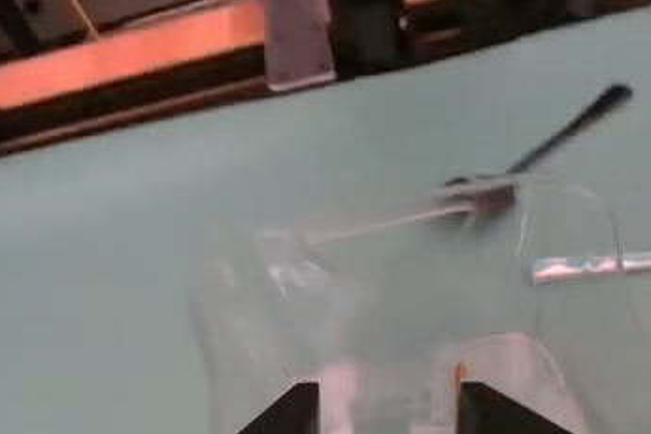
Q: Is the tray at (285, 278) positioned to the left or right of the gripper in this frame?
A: For alignment with the tray at (285, 278), the direction of travel is left.
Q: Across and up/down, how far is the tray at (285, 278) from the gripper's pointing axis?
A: To center the tray at (285, 278) on the tool axis, the gripper moves 3.9 cm to the left and 6.1 cm down.
